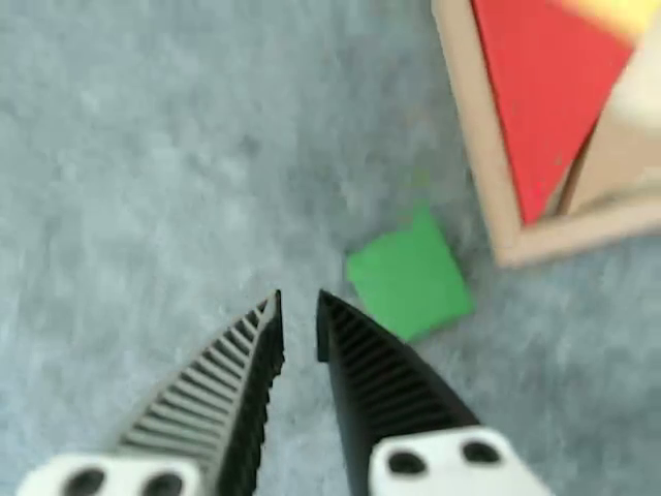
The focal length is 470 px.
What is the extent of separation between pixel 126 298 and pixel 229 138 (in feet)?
0.242

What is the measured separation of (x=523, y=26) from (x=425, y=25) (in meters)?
0.032

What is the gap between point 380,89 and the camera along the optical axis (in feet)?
0.553

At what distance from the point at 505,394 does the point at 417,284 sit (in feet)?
0.193

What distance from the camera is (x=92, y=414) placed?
0.192 meters

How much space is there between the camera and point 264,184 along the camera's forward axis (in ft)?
0.563

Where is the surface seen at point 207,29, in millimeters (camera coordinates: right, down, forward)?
(-41, -77, 169)

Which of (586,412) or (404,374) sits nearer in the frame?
(404,374)

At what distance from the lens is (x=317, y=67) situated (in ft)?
0.551

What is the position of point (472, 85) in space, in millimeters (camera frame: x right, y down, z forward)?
(51, -54, 161)

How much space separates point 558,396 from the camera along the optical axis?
181 mm

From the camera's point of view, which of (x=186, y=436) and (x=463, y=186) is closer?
(x=186, y=436)

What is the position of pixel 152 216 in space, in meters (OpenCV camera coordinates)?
(-0.064, -0.010, 0.176)

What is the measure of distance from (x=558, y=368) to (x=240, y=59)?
0.165m

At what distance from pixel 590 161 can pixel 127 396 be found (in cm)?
19.5

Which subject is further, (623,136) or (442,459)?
(623,136)

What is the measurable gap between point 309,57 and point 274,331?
10.3 cm

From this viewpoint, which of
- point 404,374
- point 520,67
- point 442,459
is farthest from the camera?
point 520,67

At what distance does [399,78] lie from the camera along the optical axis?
16.8cm

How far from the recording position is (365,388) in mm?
95

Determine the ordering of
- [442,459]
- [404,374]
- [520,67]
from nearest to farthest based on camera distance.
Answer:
[442,459] → [404,374] → [520,67]

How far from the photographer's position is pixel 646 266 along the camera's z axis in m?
0.171

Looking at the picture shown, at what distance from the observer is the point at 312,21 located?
167 mm
